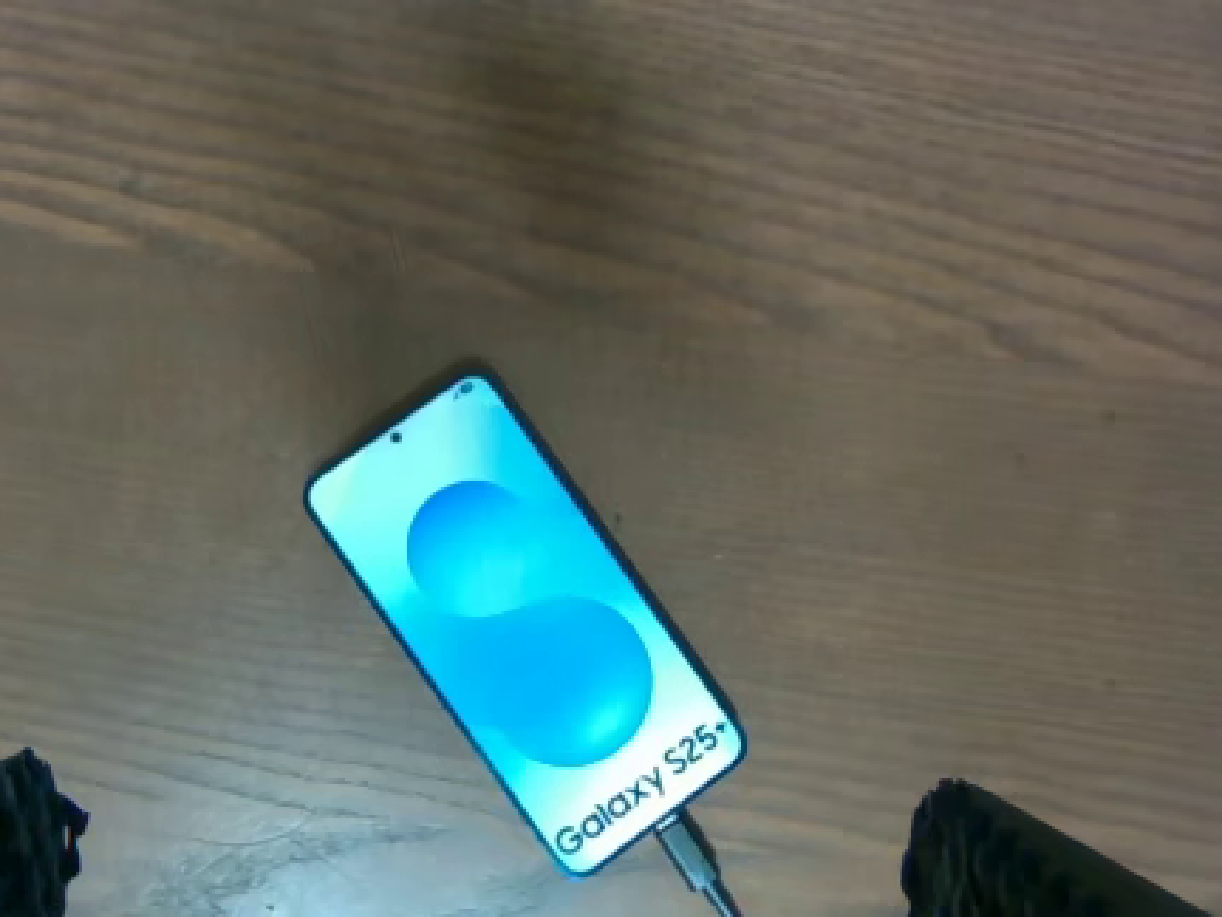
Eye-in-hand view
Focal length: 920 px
| approx. length of the phone | 0.158 m |
| the phone width across | 0.075 m |
